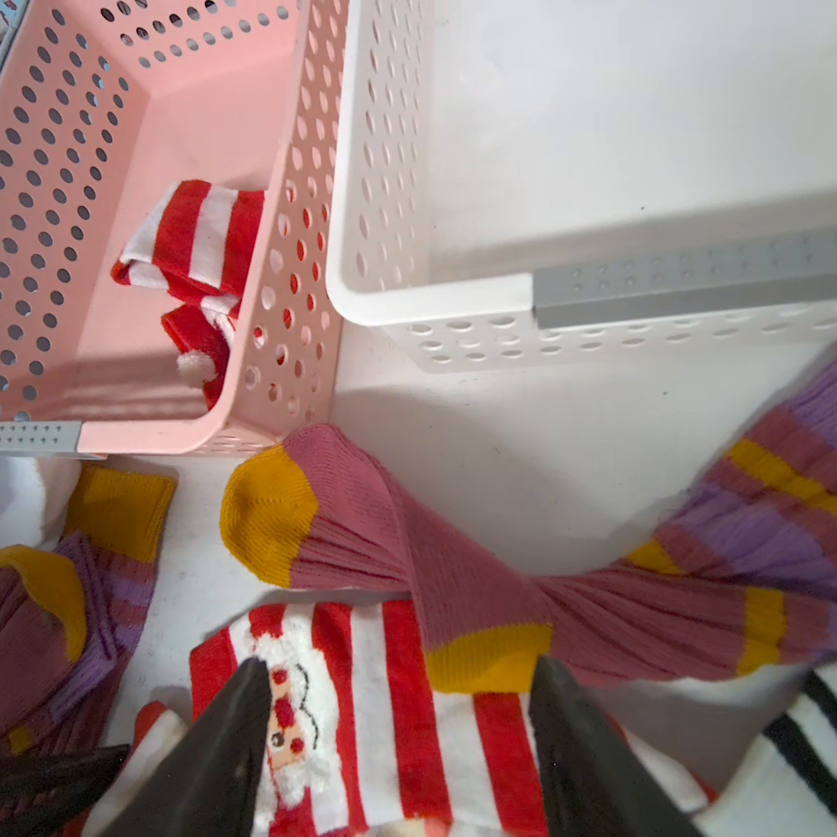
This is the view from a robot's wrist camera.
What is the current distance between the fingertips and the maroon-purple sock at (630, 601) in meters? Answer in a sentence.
That's about 0.097 m.

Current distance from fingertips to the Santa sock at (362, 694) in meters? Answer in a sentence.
The Santa sock at (362, 694) is 0.093 m away.

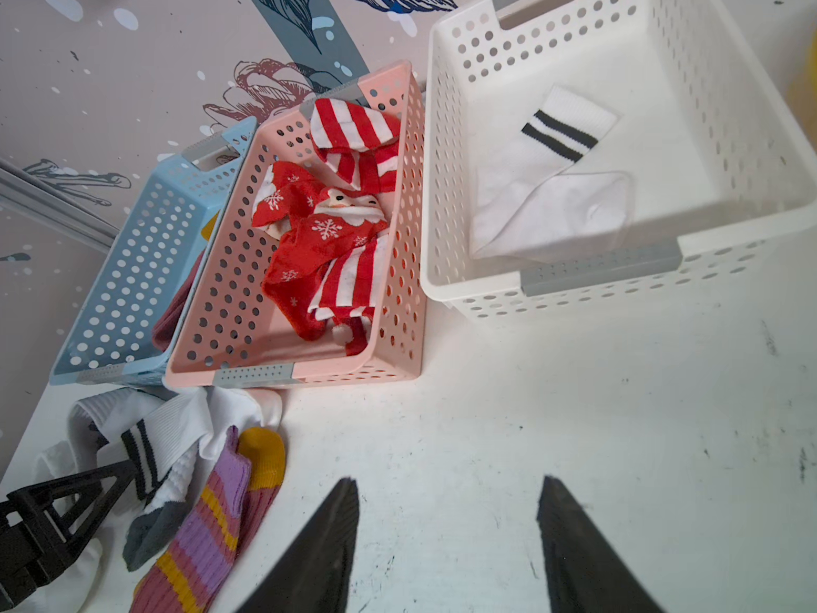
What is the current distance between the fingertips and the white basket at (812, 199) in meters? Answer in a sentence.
That's about 0.205 m.

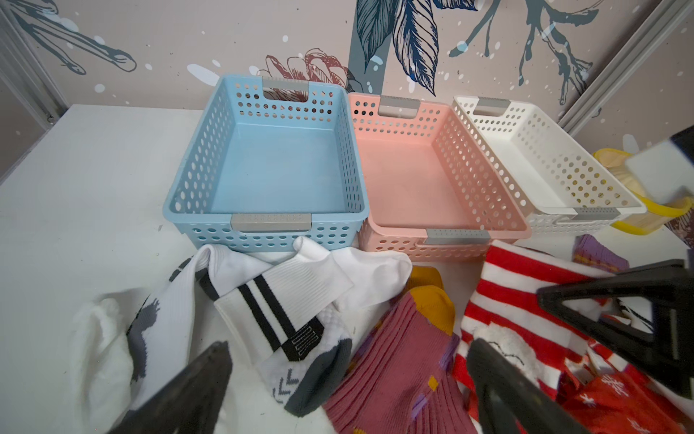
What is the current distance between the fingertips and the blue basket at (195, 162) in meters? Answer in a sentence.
That's about 0.292 m.

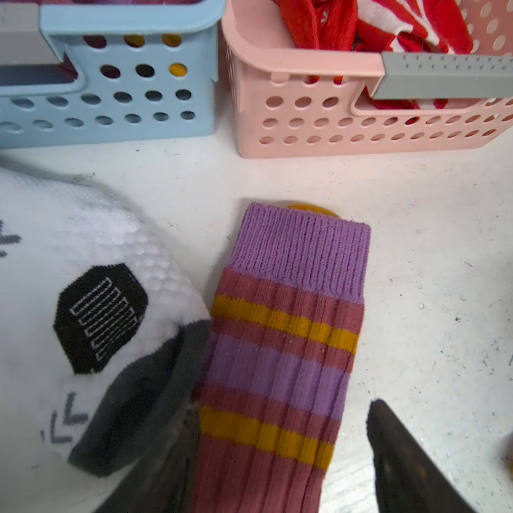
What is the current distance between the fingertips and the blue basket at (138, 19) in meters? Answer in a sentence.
That's about 0.138 m.

